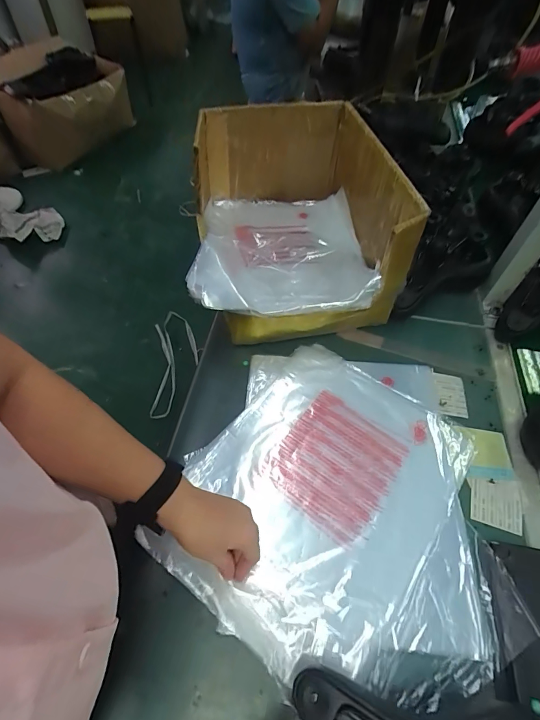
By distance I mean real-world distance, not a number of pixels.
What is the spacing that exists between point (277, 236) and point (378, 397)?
1.279ft

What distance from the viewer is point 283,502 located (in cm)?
50.0

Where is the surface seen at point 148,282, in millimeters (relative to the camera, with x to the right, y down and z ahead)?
(-542, -345, 1634)

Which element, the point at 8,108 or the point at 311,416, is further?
the point at 8,108

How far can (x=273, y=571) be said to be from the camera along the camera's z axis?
44.9 cm

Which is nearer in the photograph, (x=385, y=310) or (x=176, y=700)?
(x=176, y=700)

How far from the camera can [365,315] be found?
0.63m

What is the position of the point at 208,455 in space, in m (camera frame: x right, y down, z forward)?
(-0.090, 0.138, 0.531)

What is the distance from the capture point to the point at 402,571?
1.477 feet

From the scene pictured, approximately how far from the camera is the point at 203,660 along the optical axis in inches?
15.78

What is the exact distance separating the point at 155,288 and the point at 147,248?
293mm

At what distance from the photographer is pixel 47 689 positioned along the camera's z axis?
17.2 centimetres

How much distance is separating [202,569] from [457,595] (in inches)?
12.01

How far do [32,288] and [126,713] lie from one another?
1722 millimetres

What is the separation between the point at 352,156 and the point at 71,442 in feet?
2.25

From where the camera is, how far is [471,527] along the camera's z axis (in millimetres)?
485

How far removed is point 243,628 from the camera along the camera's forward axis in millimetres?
412

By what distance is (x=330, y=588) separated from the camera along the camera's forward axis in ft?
1.44

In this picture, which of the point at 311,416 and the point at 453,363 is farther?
the point at 453,363

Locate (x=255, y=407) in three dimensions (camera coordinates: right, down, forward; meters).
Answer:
(-0.023, 0.075, 0.579)

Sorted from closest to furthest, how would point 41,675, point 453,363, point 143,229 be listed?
point 41,675 < point 453,363 < point 143,229

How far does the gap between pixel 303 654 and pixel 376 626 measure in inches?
3.50

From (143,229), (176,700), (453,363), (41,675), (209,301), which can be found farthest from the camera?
(143,229)
